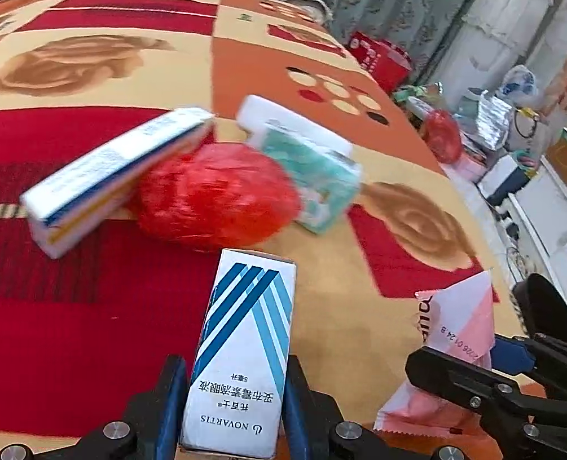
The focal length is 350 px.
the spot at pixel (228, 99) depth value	32.9cm.
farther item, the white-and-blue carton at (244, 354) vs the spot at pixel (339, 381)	The spot at pixel (339, 381).
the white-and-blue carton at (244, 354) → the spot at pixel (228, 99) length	28.7cm.
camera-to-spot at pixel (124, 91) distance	28.5cm.
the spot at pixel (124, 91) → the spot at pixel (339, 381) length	29.9cm.
